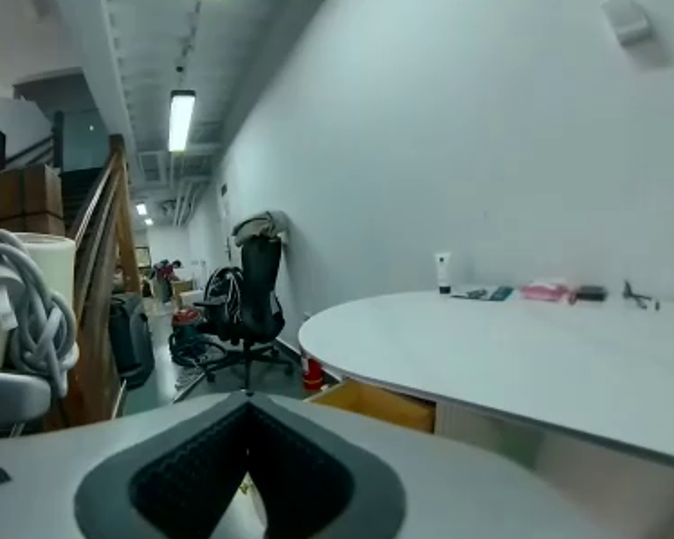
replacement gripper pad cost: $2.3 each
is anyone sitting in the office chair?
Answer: No, nobody is sitting in it.
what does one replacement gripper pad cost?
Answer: One replacement gripper pad costs $2.3.
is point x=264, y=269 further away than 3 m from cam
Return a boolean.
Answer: False
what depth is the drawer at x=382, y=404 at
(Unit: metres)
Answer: 0.57
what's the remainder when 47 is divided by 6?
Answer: It's 5
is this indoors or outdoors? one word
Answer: Indoors
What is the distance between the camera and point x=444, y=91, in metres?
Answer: 0.79
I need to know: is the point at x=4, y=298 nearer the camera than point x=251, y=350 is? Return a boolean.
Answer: True
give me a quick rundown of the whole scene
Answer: It's an indoor workspace with a white table on the right that has a tube and a few small items along its back edge. A dark office chair with something draped over its back stands near the white wall, and a hallway with ceiling lights runs off behind it. On the left there's a staircase with a wooden side and some coiled grey hose or cable, with dark gripper fingers at the bottom.
